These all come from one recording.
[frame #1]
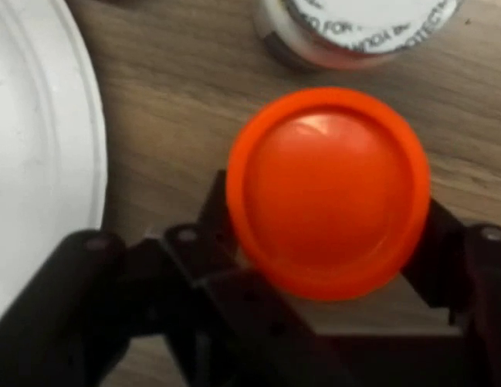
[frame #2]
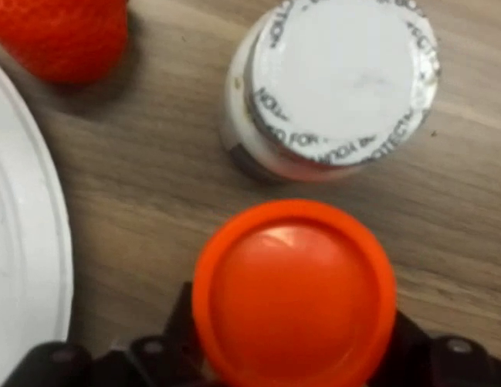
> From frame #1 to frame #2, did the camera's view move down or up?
up
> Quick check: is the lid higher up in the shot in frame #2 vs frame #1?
no
